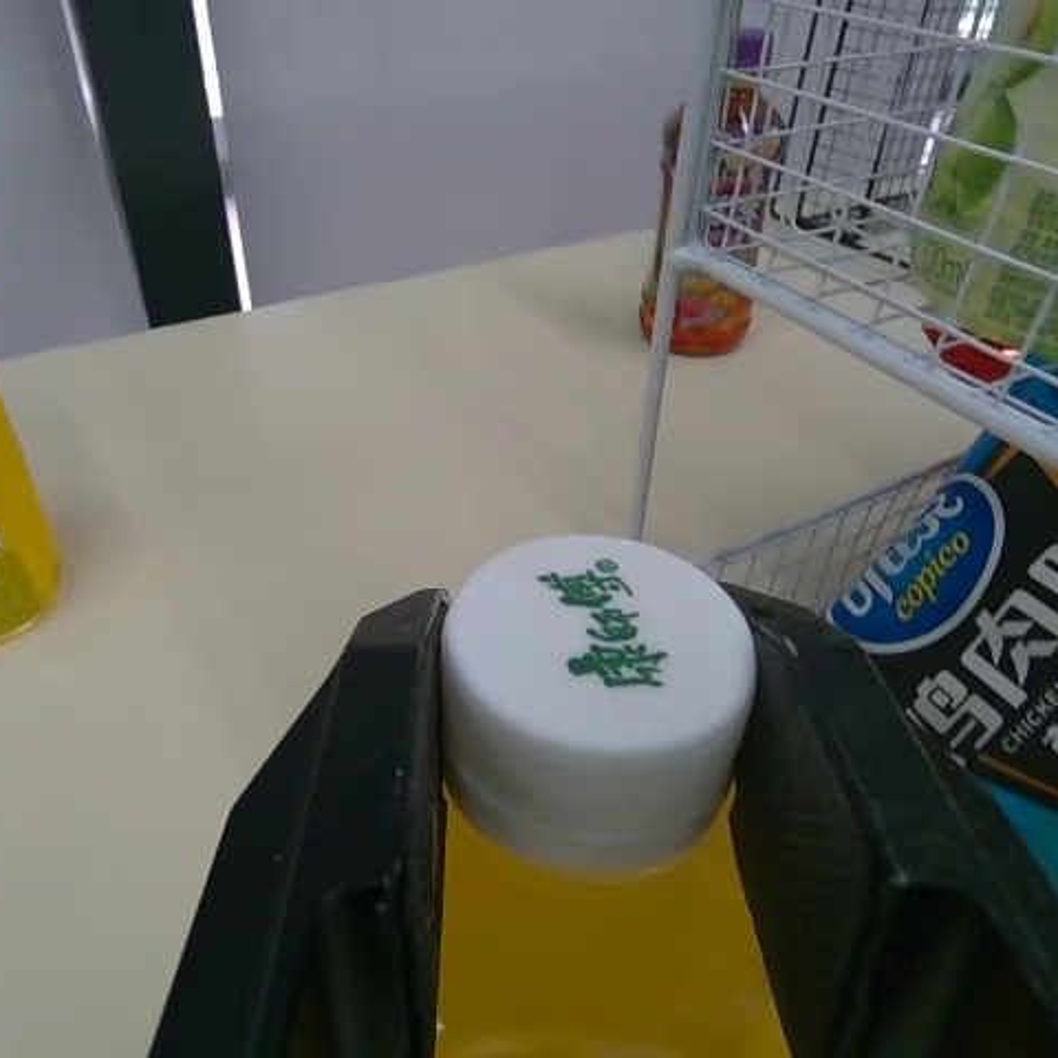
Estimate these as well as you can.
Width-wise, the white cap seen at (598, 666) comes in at 27 millimeters.
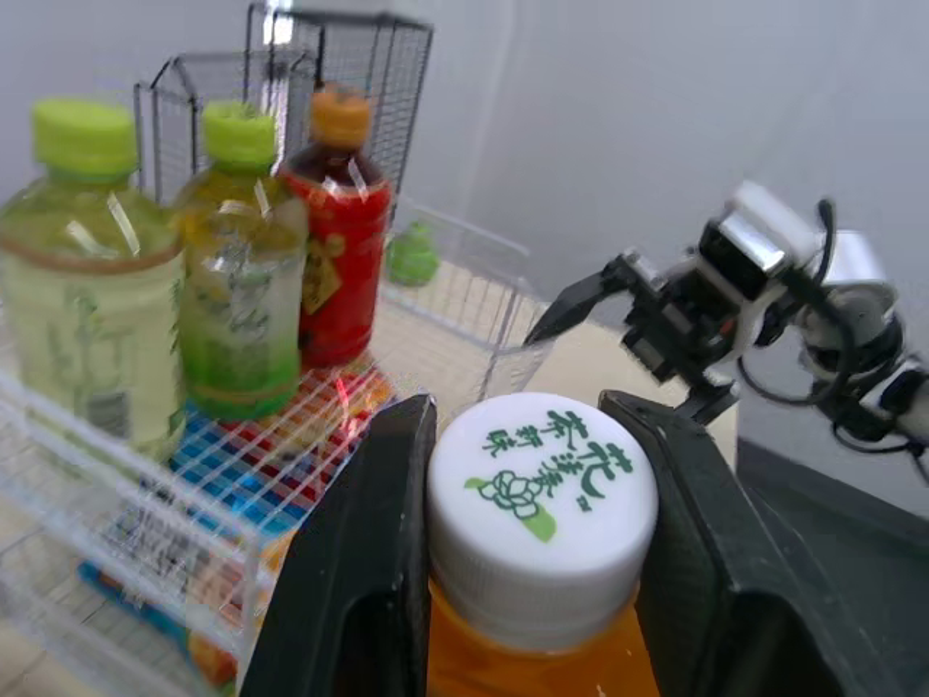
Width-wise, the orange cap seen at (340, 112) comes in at 28 millimeters.
